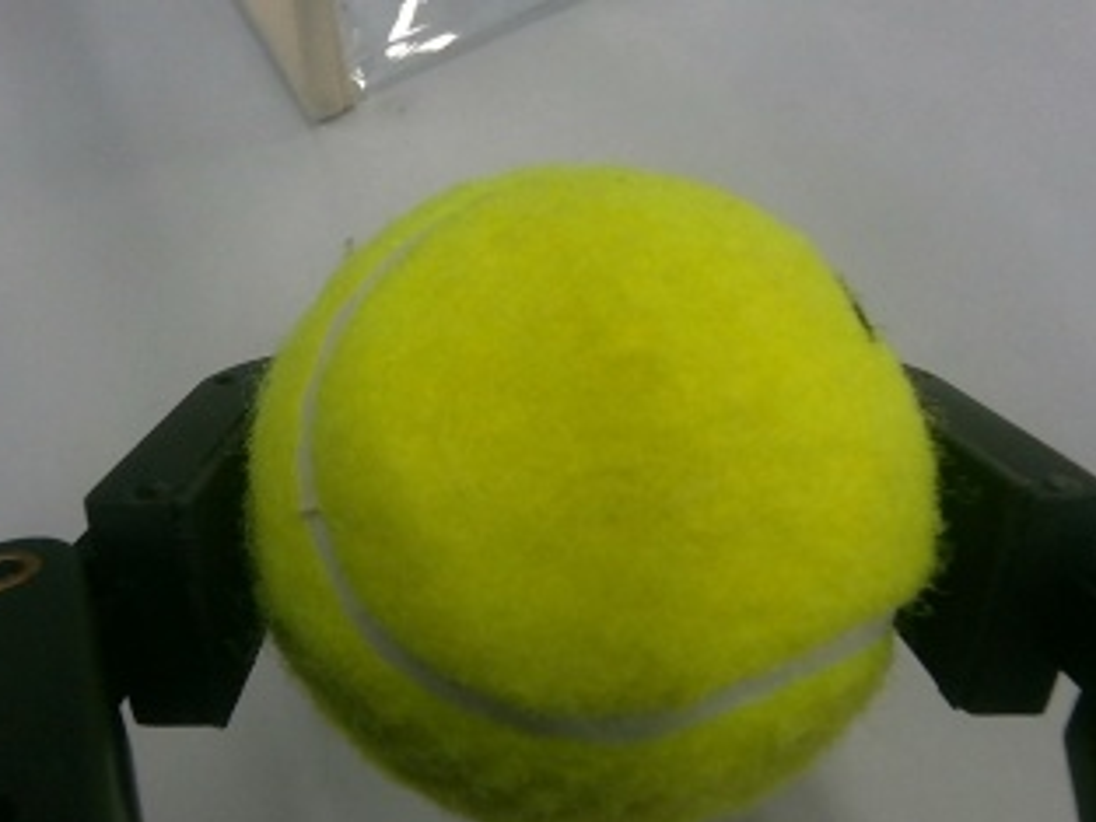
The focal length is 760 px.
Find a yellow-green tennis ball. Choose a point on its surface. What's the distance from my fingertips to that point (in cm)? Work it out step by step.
Where the fingertips would meet: pixel (566, 477), depth ≈ 11.2 cm
Yellow-green tennis ball: pixel (593, 466), depth ≈ 6.6 cm
Ahead = object depth - fingertip depth = 6.6 - 11.2 = -4.6 cm
Right of the fingertips ≈ -0.1 cm
Down from the fingertips ≈ -0.4 cm
Straight-line distance = sqrt(ahead^2 + right^2 + down^2) = sqrt((-4.6)^2 + (-0.1)^2 + (-0.4)^2) = 4.6 cm
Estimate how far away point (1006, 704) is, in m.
0.081
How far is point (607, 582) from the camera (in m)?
0.064
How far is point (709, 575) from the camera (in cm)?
6.4
